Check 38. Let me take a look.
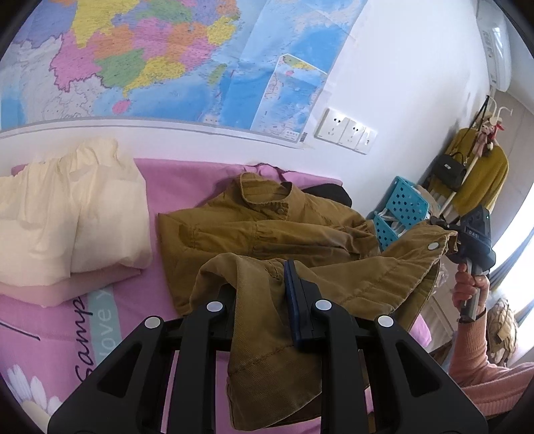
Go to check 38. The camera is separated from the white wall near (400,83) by 42.4 cm.
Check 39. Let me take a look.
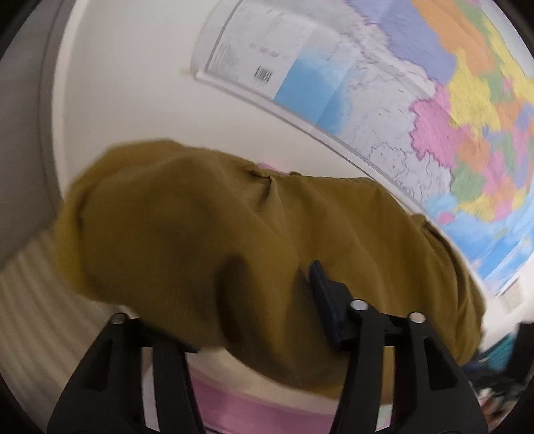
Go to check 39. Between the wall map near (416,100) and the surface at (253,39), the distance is 28.0 cm.
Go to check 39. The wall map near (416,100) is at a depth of 20.9 cm.
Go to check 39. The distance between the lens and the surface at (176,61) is 30.8 cm.
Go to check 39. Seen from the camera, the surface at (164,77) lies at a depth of 32.9 cm.
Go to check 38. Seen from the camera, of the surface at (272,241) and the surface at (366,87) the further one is the surface at (366,87).
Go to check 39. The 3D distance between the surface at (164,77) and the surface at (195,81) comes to 9.1 cm.
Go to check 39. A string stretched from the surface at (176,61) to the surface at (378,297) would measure 49.3 cm.
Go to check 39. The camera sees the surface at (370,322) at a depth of 6.3 cm.
